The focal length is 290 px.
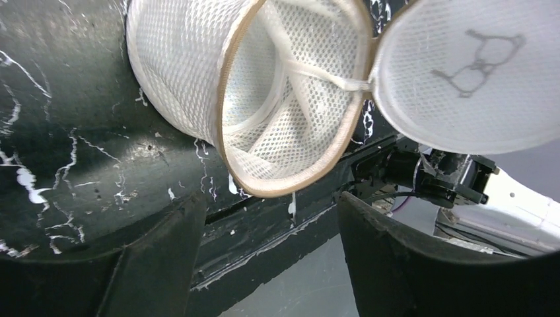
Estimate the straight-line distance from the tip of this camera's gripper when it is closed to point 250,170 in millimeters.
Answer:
67

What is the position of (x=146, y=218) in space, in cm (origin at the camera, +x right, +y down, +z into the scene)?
(-11.8, 5.2, 26.1)

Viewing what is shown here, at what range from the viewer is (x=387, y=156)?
48.9 cm

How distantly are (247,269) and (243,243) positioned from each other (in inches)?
1.44

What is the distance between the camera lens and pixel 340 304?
20.24 inches

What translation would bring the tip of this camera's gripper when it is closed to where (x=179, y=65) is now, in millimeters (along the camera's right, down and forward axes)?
(-53, -74, 16)

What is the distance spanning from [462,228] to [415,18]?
693 mm

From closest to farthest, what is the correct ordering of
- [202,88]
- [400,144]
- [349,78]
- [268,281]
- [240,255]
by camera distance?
[202,88], [349,78], [240,255], [268,281], [400,144]

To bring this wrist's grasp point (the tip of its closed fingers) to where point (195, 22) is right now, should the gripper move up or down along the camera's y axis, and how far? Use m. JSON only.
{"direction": "up", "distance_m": 0.091}

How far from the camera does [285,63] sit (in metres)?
0.260

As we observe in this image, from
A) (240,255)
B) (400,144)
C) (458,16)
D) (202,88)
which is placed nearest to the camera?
(202,88)

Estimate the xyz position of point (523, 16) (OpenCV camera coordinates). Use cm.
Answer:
(16.1, -9.3, 18.3)

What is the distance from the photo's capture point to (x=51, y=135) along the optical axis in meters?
0.207

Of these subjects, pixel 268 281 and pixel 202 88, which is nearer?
pixel 202 88

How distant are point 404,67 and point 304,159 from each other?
110 mm

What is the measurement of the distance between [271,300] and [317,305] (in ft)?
0.381

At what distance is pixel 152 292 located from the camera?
3.38 inches

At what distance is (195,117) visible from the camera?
6.86 inches

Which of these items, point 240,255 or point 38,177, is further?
point 240,255

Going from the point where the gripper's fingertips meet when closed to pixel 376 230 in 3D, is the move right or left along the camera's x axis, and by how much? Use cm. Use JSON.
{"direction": "right", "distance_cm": 3.5}

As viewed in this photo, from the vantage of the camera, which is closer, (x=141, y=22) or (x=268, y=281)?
(x=141, y=22)

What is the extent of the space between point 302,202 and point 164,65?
0.878 ft

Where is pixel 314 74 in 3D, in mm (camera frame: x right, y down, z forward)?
(35, -76, 252)

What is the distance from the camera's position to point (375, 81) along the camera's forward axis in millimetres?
243

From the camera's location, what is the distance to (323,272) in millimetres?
459

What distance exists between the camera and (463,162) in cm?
39.5
